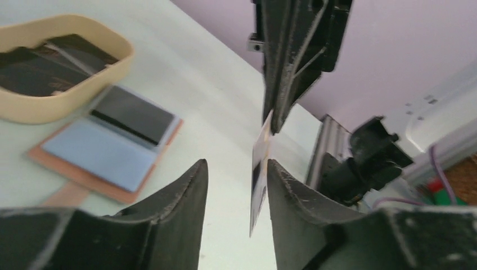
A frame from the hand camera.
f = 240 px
What is the length of the dark rectangle at (128,112) at its widest or tallest, whichever is longer?
My estimate is 85 millimeters.
What distance is there between the beige tray at (23,109) and the dark rectangle at (128,112)?
Somewhere around 98 millimeters.
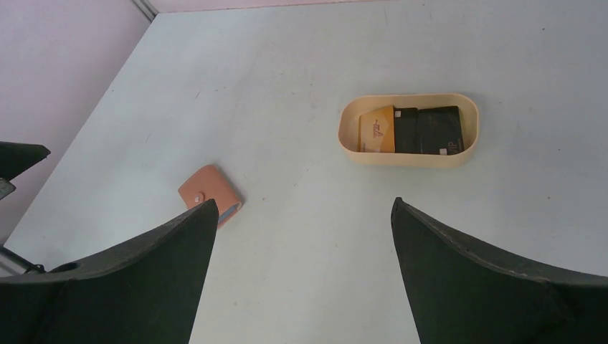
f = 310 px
What is the length of the beige oval tray at its widest or tallest, whichever is longer?
My estimate is 189 millimeters.
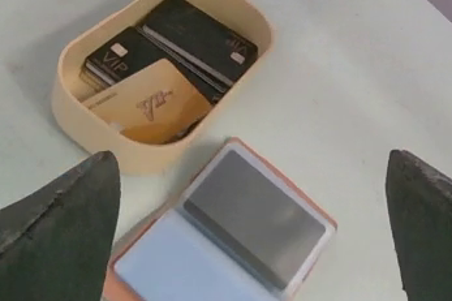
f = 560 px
What is the length of the grey credit card at its widest or tallest, whichever is longer?
My estimate is 85 millimeters.
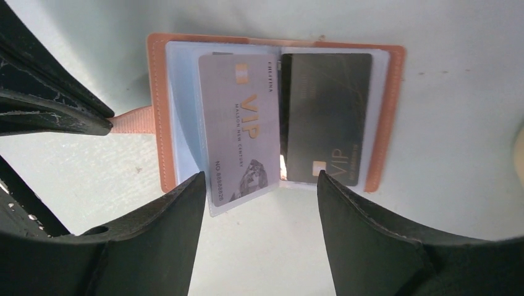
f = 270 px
What is the length of the grey VIP card at (239,86) at its widest or tallest, whichever is longer?
My estimate is 83 millimeters.
